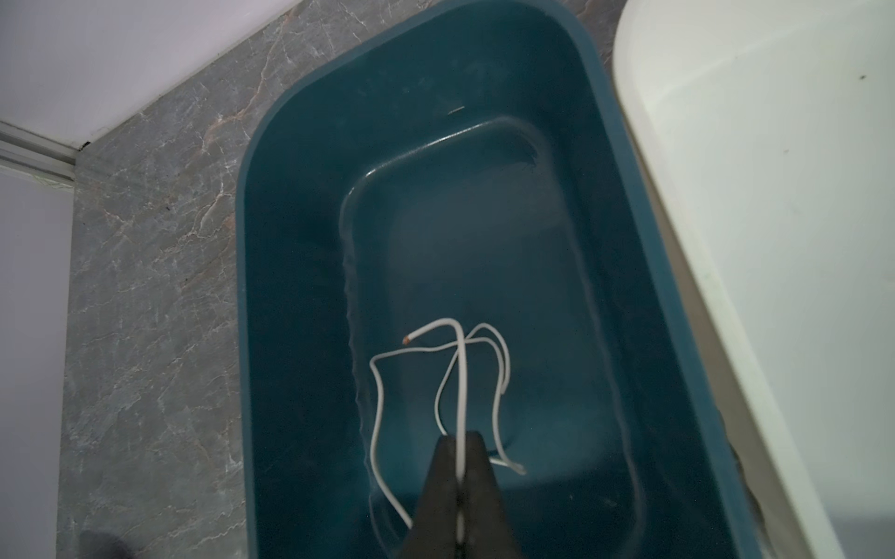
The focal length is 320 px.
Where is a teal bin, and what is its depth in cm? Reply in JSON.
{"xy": [290, 242], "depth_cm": 16.8}
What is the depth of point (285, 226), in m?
0.167
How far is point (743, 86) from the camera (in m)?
0.143
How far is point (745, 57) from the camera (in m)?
0.142
